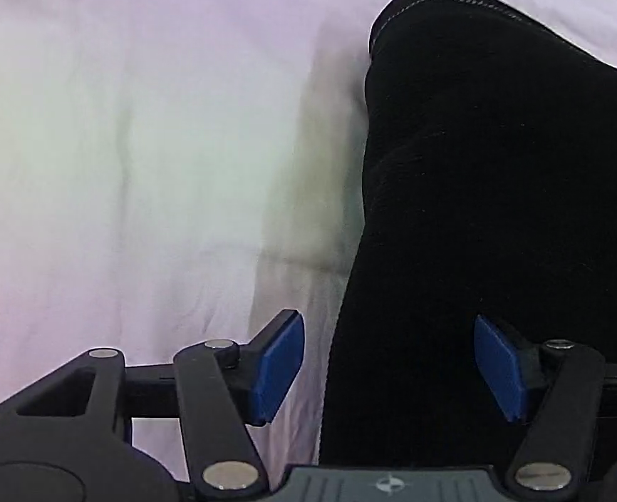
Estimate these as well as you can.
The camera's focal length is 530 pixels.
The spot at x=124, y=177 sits 20.7cm from the camera.
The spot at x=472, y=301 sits 16.8cm from the camera.
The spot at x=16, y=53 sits 21.0cm from the camera.
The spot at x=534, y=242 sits 17.7cm from the camera.
